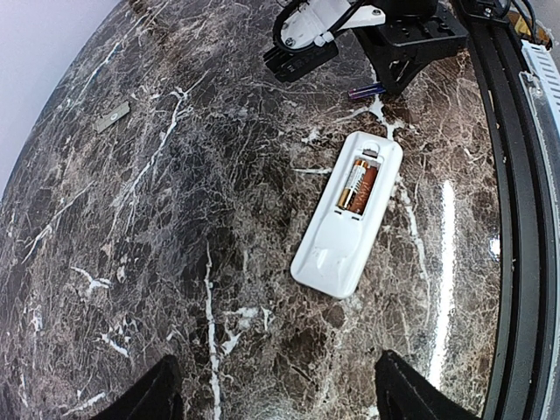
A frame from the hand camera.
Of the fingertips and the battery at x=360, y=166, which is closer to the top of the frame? The battery at x=360, y=166 is closer to the top edge than the fingertips.
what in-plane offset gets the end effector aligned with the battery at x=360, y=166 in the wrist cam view Slide 2.5 inches to the right and 1.1 inches up.
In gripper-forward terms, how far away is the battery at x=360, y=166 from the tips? 6.1 inches from the fingertips.
